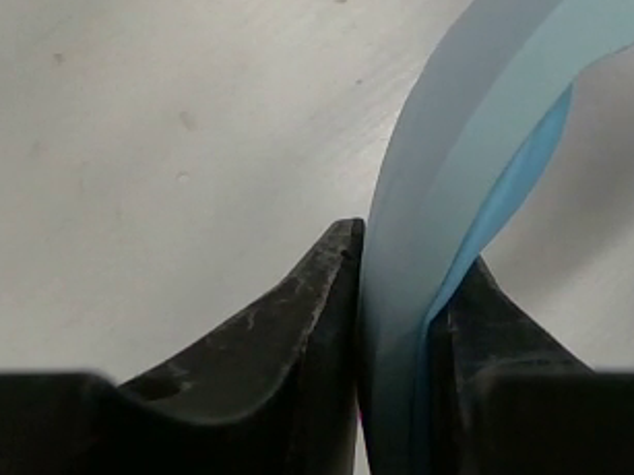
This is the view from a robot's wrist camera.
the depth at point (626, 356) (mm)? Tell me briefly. From the viewpoint of this photo, point (626, 356) is 327 millimetres away.
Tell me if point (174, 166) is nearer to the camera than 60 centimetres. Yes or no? yes
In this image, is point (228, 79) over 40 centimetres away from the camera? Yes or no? no
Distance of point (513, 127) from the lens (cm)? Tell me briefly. The camera is separated from point (513, 127) by 9.3 centimetres.
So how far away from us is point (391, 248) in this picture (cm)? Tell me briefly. The camera is separated from point (391, 248) by 10.4 centimetres.
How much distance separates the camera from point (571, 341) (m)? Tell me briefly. Looking through the camera, point (571, 341) is about 0.322 metres away.
